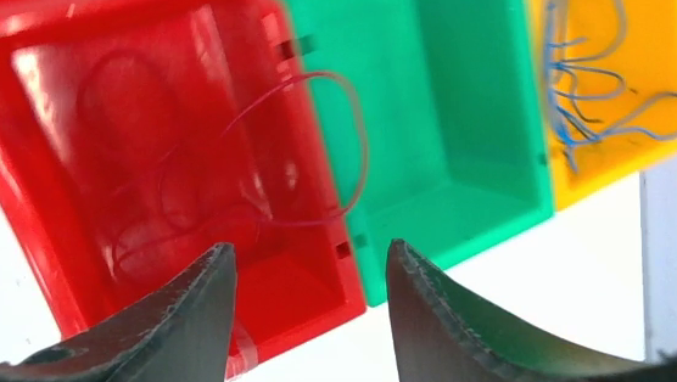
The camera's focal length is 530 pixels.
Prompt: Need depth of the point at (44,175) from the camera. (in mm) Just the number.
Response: 221

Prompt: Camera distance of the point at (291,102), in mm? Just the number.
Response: 221

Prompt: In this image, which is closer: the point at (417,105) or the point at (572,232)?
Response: point at (417,105)

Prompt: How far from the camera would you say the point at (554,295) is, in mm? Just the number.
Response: 422

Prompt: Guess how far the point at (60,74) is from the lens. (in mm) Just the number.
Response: 245

